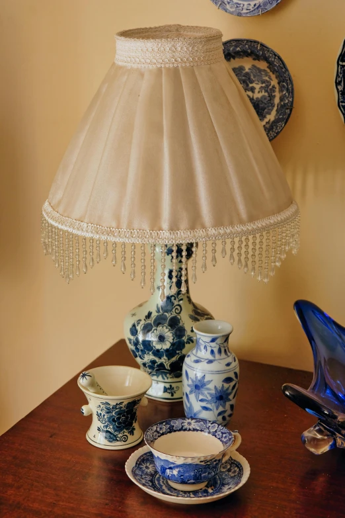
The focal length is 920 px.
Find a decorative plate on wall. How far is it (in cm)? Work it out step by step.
Pixel: (262, 81)
Edges: (241, 39), (283, 126)
Size in the image = sqrt((283 - 241)**2 + (126 - 39)**2) = 97 px
True size ~ 14.2 cm
Distance from the camera = focal length * true size / size in the image = 920 * 14.2 / 97 = 134.7 cm
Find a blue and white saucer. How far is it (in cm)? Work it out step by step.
Pixel: (168, 493)
Edges: (129, 476), (245, 481)
Size in the image = sqrt((245 - 129)**2 + (481 - 476)**2) = 116 px
True size ~ 13.8 cm
Distance from the camera = focal length * true size / size in the image = 920 * 13.8 / 116 = 109.4 cm
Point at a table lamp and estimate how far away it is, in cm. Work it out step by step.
Pixel: (168, 186)
Edges: (160, 398), (176, 25)
Size in the image = sqrt((176 - 160)**2 + (398 - 25)**2) = 373 px
True size ~ 44.9 cm
Distance from the camera = focal length * true size / size in the image = 920 * 44.9 / 373 = 110.7 cm
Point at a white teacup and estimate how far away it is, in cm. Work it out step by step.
Pixel: (190, 450)
Edges: (151, 451), (236, 448)
Size in the image = sqrt((236 - 151)**2 + (451 - 448)**2) = 85 px
True size ~ 10.3 cm
Distance from the camera = focal length * true size / size in the image = 920 * 10.3 / 85 = 111.5 cm
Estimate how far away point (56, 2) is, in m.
1.453
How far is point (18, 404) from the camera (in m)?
1.690
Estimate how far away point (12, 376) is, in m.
1.676
